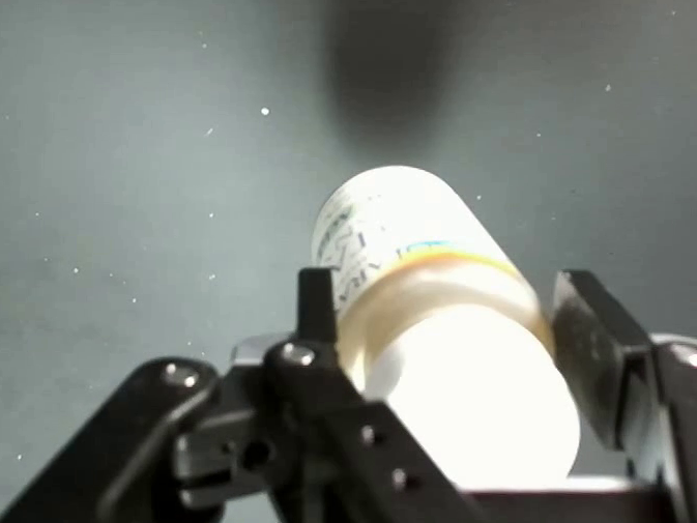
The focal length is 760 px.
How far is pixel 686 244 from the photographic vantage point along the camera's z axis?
1.154 feet

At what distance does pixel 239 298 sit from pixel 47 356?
9.4 cm

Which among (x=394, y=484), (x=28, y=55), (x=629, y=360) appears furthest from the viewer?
(x=28, y=55)

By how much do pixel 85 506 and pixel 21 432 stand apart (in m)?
0.31

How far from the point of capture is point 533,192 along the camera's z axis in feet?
1.11

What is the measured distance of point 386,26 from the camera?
30.6 centimetres

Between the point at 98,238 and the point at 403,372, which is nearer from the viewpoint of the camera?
the point at 403,372

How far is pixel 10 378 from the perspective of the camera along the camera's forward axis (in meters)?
0.35

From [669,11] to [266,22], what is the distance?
6.46 inches

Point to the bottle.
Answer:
(411,218)

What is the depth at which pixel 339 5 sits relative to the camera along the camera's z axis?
302 millimetres

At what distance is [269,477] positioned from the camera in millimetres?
121

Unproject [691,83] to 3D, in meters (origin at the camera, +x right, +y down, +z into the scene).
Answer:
(0.144, -0.075, 0.324)

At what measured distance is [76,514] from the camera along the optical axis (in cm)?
8.7

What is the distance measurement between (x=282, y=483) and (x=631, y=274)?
0.899ft

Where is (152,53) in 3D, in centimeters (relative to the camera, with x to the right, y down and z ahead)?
(-8.0, -8.5, 30.3)

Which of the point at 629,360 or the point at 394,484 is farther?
the point at 629,360

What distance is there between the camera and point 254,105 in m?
0.31
